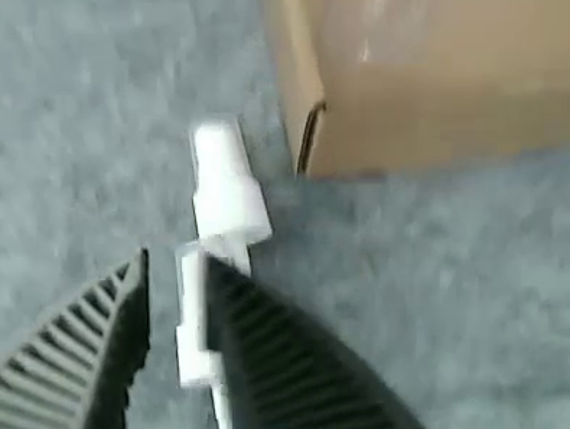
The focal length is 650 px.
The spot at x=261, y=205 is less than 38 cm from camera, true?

Yes.

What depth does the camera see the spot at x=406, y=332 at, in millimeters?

194 mm.

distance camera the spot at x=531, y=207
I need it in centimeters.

20.4 cm.

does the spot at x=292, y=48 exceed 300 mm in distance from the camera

No.

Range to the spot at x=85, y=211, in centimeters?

20.2 cm.

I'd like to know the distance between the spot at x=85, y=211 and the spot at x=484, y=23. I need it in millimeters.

148 mm.

